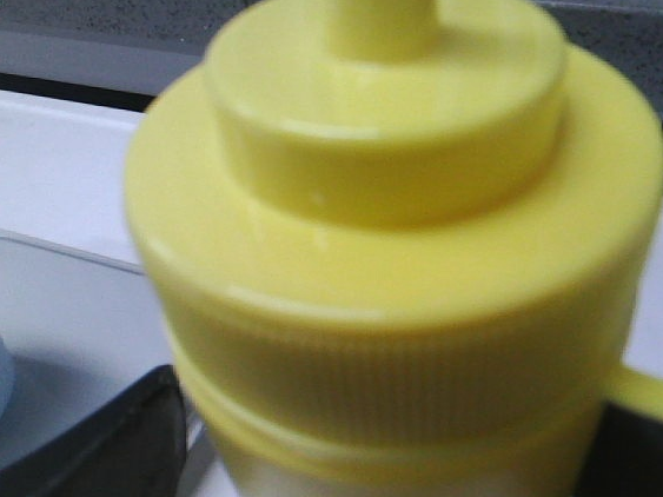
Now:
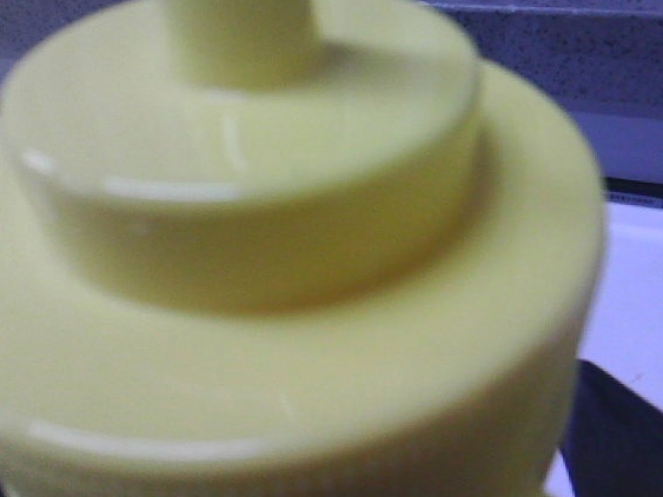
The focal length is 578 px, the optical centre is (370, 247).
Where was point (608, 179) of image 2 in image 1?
hidden
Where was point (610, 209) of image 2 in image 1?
hidden
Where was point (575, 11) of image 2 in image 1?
[552, 4]
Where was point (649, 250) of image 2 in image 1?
hidden
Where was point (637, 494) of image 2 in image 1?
on the gripper
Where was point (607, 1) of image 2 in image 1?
out of view
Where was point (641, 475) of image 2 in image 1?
on the gripper
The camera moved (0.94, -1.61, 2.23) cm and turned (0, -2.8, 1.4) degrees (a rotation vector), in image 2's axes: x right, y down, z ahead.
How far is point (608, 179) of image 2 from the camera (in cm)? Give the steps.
In image 1: hidden, so can't triangulate
Estimated depth ≈ 29.9 cm
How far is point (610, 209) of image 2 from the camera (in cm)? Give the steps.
In image 1: hidden, so can't triangulate
Estimated depth ≈ 28.9 cm
